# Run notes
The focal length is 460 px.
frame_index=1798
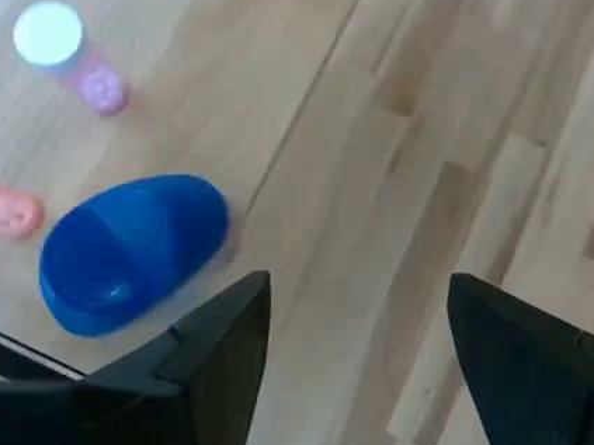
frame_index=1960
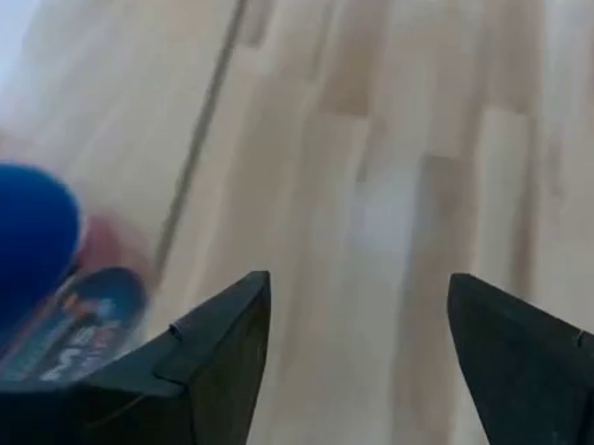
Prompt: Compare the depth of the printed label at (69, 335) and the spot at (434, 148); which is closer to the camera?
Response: the printed label at (69, 335)

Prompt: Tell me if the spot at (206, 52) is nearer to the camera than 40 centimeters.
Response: yes

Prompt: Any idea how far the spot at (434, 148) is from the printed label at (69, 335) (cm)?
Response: 27.6 centimeters

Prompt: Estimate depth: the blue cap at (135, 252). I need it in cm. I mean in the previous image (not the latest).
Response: 15.2 centimeters

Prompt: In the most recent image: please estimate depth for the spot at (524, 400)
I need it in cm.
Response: 7.3 centimeters

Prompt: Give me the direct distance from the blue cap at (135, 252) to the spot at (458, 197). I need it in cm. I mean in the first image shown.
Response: 30.7 centimeters

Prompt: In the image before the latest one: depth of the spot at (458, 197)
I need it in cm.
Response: 38.9 centimeters

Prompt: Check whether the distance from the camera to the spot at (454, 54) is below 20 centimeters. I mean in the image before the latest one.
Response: no

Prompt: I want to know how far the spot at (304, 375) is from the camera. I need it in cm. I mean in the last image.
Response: 29.4 centimeters

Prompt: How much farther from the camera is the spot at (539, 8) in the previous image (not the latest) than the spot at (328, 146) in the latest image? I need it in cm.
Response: 7.3 centimeters

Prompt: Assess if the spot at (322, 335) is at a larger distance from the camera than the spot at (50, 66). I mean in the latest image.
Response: yes

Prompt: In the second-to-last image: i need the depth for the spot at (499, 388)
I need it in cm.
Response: 8.2 centimeters

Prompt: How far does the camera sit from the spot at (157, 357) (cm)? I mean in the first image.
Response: 6.7 centimeters

